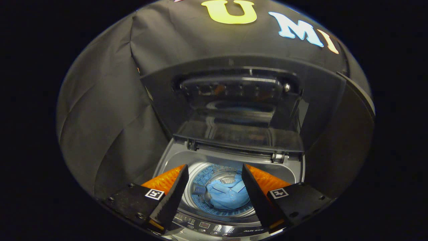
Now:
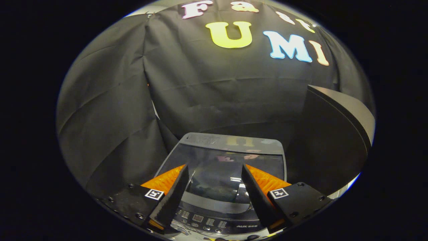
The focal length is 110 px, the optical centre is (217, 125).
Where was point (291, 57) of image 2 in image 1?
[301, 38]
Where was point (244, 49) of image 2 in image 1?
[249, 25]
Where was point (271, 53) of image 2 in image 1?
[279, 31]
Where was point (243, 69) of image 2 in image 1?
[248, 45]
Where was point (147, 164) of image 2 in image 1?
[147, 155]
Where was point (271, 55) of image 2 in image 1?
[280, 33]
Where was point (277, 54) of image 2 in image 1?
[286, 33]
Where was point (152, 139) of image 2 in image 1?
[149, 127]
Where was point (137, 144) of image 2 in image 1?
[133, 135]
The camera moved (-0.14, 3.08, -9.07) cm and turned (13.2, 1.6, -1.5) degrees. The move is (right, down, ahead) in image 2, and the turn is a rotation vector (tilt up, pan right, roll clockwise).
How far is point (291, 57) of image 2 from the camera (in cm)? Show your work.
In image 1: (301, 38)
Lens distortion: too large to triangulate
Depth ≈ 50.3 cm
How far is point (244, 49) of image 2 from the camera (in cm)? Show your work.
In image 1: (249, 25)
Lens distortion: too large to triangulate
Depth ≈ 55.9 cm
